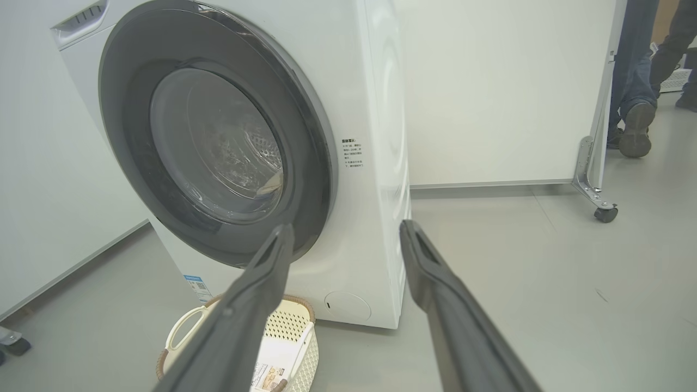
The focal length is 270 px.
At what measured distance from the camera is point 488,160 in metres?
1.005

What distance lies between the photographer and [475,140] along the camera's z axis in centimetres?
98.1

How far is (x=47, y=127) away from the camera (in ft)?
3.134

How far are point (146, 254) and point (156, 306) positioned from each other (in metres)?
0.426

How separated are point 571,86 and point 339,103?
0.898m

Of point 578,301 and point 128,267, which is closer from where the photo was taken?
point 578,301

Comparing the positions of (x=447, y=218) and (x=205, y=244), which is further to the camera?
(x=447, y=218)

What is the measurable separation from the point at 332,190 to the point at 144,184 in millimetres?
413

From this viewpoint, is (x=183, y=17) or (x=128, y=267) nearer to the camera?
(x=183, y=17)

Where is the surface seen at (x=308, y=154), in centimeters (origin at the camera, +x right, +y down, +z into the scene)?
(-5.6, -6.0, 40.1)

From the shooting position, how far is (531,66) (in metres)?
0.834

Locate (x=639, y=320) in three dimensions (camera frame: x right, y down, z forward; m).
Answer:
(0.628, 0.268, 0.535)

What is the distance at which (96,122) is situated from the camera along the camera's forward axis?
0.538 metres

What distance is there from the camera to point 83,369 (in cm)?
67.7

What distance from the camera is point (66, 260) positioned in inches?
40.69

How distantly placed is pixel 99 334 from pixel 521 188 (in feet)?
5.186

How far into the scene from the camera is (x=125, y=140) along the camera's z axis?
0.510 meters
